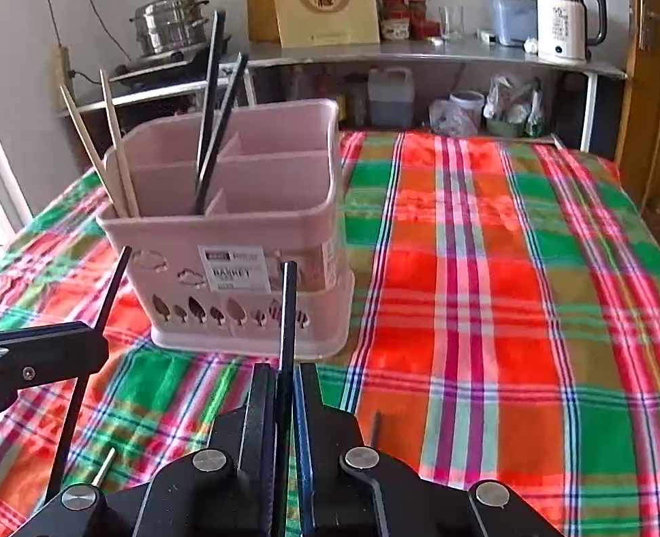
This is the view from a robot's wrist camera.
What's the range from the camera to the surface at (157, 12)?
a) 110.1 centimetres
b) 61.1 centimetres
a

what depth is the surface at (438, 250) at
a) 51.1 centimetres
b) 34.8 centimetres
b

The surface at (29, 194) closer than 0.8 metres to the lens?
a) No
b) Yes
a

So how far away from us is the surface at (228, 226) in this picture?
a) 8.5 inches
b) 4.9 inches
a

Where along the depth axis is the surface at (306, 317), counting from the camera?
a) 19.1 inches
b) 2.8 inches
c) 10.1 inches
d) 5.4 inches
c

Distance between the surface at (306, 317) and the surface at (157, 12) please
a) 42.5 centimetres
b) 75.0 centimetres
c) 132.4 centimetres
c

